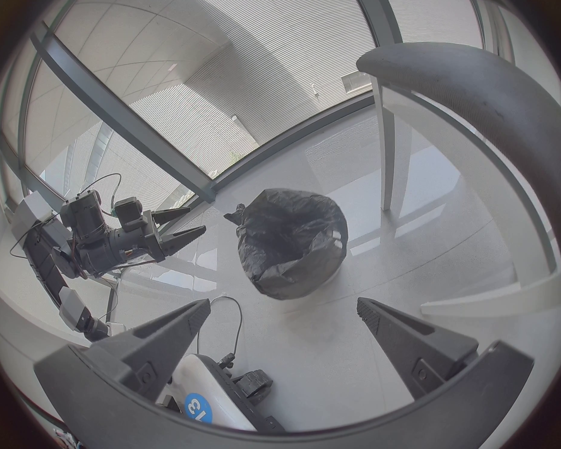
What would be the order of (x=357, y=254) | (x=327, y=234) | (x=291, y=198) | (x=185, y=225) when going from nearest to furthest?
(x=327, y=234) < (x=291, y=198) < (x=357, y=254) < (x=185, y=225)

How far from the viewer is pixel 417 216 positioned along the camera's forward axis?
0.369m

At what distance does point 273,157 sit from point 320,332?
0.871 m

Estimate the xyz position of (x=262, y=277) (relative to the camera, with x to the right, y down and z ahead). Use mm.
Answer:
(-35, 99, 283)

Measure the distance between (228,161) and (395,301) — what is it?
105.8 centimetres

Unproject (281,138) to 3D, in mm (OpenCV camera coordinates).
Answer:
(7, -483, 811)

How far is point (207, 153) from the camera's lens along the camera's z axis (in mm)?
859

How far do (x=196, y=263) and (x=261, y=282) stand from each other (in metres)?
0.688

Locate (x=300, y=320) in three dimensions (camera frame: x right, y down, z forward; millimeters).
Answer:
(60, 285, 418)

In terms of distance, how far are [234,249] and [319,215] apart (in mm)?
521

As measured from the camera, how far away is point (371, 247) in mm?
415

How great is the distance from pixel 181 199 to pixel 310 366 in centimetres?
121.5

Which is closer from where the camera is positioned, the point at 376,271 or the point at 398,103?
the point at 398,103

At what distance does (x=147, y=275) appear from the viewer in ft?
3.552

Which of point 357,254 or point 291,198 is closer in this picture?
point 291,198

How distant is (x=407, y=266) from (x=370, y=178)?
33.4cm

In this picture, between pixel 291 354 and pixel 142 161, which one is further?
pixel 142 161

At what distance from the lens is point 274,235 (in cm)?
38.0

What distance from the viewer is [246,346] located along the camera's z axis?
1.472ft

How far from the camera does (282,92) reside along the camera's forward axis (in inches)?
26.07

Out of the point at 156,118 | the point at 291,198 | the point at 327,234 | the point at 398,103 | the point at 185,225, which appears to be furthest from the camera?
the point at 185,225

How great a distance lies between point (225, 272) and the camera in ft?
2.160

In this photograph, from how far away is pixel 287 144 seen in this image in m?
0.822
